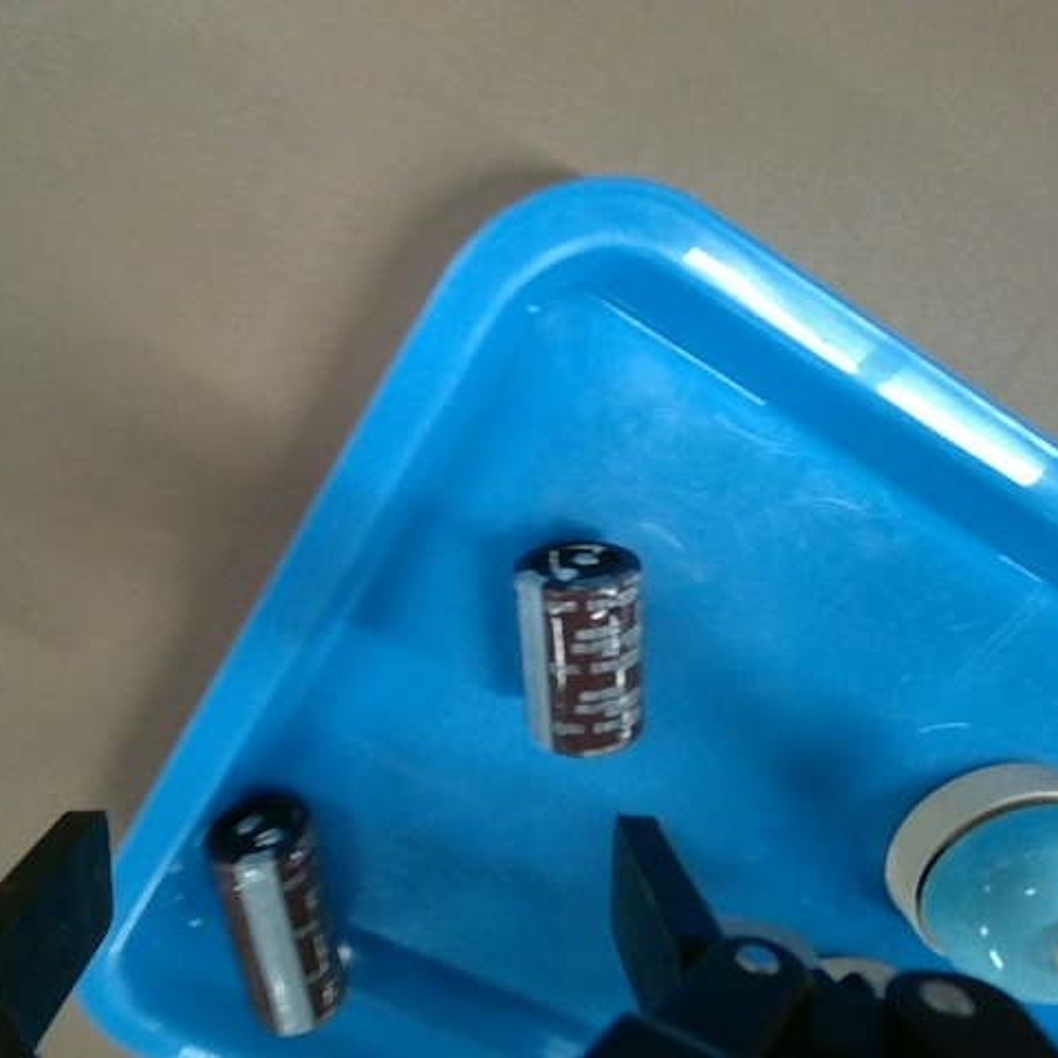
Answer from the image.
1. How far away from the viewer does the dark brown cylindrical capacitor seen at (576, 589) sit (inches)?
That's 7.5 inches.
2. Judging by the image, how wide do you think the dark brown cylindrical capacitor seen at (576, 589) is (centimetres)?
Looks like 2.7 centimetres.
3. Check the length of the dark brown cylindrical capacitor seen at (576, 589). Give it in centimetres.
It's about 5.1 centimetres long.
